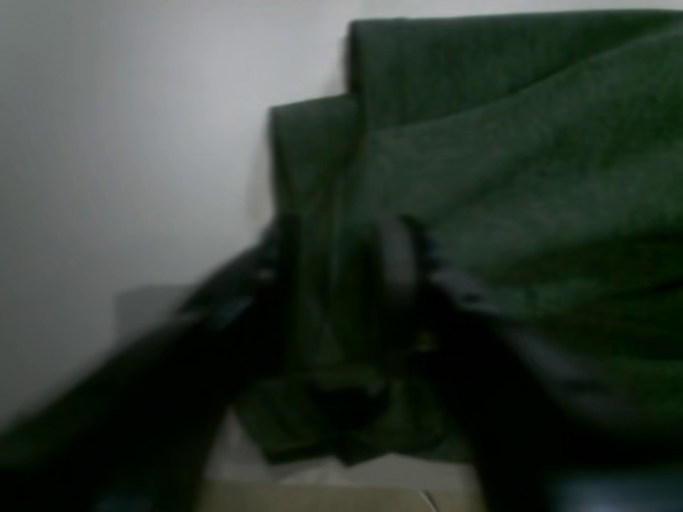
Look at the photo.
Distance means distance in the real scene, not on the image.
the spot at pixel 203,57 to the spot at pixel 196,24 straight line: 1.3 cm.
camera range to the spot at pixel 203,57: 15.5 cm.
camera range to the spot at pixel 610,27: 13.4 cm.
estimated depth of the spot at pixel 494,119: 13.5 cm.
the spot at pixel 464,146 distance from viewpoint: 13.6 cm.
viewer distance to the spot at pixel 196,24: 15.4 cm.
